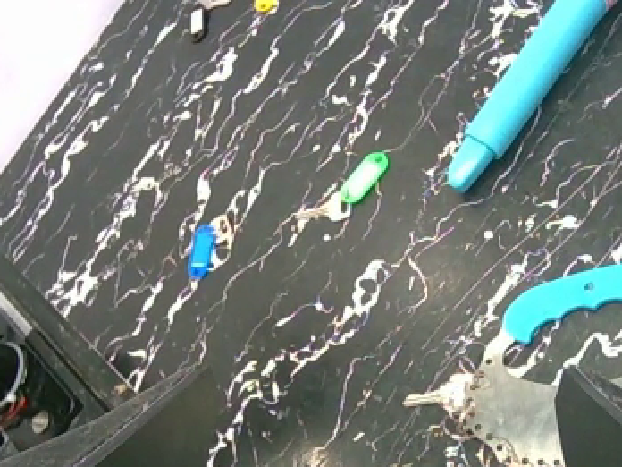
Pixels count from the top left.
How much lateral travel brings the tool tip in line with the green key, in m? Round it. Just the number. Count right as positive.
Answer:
-0.02
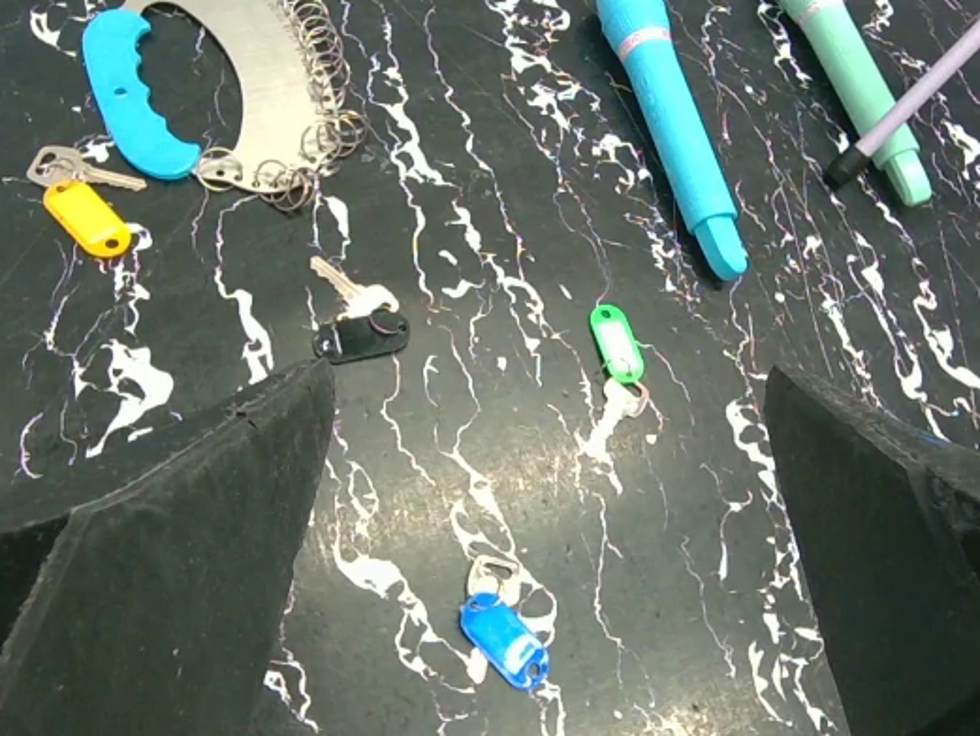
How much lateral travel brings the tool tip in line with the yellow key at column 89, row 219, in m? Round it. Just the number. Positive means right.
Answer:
-0.23
